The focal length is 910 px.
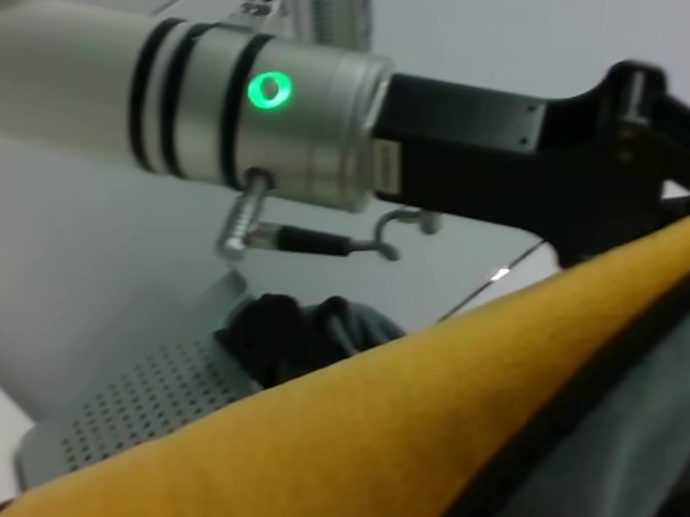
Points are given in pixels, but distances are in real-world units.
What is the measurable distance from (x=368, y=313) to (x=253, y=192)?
412 mm

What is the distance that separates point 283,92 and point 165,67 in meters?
0.042

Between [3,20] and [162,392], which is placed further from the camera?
[162,392]

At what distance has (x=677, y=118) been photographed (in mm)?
252

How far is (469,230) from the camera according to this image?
84.5cm

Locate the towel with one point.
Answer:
(380, 460)

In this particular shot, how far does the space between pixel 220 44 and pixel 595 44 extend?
602 mm

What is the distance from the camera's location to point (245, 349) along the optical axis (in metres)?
0.562

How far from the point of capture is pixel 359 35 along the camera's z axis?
335 millimetres

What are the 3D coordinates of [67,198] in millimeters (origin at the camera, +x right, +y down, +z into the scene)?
(-209, -45, 689)

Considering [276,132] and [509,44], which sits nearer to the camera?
[276,132]

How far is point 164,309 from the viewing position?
29.65 inches

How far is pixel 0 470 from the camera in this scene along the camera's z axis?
0.594m

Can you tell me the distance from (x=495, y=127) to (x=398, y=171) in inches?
1.27

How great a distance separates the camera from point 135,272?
28.87 inches

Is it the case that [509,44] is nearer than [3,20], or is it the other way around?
[3,20]

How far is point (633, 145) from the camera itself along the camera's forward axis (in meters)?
0.250

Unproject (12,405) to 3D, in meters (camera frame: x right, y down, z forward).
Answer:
(-0.260, 0.115, 0.726)

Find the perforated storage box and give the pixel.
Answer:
(127,410)
